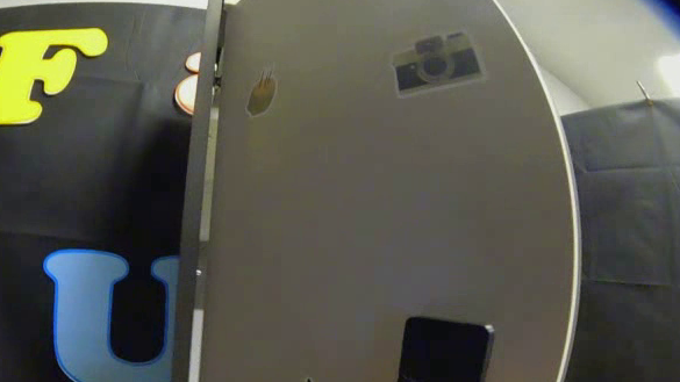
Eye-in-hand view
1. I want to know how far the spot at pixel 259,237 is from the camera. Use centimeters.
24.0
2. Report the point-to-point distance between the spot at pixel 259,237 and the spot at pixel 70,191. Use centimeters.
53.8
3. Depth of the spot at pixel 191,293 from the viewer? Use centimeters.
26.8
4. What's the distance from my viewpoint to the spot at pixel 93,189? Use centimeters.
58.1
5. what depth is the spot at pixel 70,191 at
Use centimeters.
55.6
